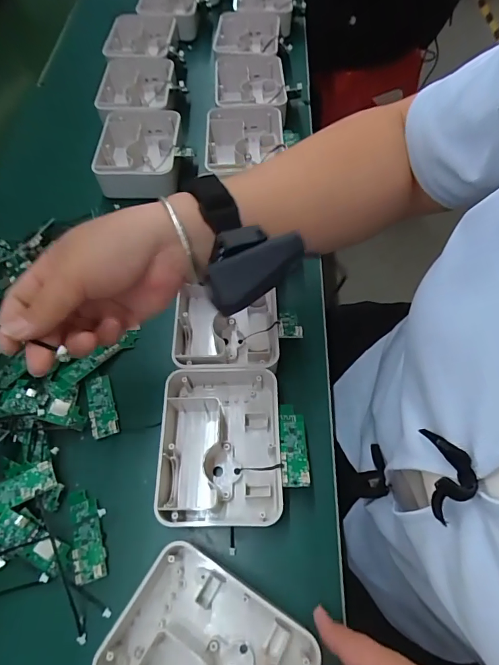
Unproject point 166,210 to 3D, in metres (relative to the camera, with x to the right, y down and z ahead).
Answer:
(-0.055, -0.081, 0.264)

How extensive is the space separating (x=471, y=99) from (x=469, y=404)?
19.3 centimetres

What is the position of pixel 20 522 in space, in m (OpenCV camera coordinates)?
(-0.183, 0.152, 0.317)

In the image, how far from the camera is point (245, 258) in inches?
10.10

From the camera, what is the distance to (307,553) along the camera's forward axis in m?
0.330

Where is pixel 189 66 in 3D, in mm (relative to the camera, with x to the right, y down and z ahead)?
(-101, -443, 663)

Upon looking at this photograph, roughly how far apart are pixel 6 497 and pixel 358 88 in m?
1.231

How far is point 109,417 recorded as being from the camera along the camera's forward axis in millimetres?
372

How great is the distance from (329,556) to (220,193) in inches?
11.72

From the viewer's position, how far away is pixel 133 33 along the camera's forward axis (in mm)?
668

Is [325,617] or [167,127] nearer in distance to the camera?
[325,617]

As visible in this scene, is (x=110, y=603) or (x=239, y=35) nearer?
(x=110, y=603)

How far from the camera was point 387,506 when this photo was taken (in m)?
0.304

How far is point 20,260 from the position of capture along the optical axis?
0.452 metres

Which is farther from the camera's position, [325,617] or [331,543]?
[331,543]

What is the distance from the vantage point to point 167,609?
0.993 feet

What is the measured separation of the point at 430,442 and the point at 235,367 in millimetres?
173

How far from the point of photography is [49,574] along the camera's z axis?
12.17 inches

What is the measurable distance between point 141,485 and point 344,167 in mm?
316

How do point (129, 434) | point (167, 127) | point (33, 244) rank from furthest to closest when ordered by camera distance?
point (167, 127)
point (33, 244)
point (129, 434)

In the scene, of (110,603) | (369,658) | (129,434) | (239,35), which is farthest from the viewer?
(239,35)

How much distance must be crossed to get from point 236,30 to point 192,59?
0.276 feet

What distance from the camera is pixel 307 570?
32.3 cm
